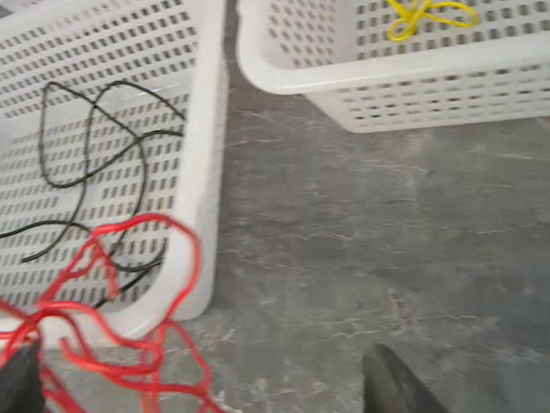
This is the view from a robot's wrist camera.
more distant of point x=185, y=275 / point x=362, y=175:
point x=362, y=175
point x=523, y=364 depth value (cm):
25.2
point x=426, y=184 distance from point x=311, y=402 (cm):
13.4
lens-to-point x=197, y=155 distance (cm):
22.9
